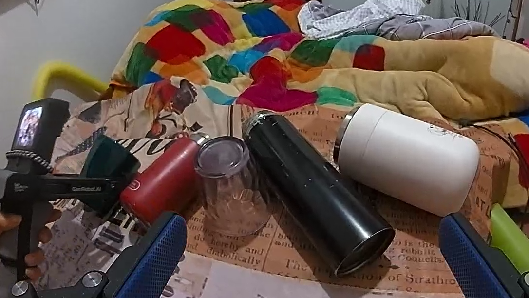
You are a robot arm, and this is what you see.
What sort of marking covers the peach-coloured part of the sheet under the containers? Printed lines of text
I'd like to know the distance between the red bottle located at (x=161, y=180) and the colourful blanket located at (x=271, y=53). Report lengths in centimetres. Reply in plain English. The distance is about 60.1 cm.
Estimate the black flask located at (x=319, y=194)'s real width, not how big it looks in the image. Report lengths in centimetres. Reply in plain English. Close to 6.0 cm.
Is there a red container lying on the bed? Yes, there is.
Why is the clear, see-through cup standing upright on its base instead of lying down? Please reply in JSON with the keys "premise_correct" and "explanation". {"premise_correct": false, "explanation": "The clear cup isn't standing upright on its base; it is lying down on the printed fabric among the bottles."}
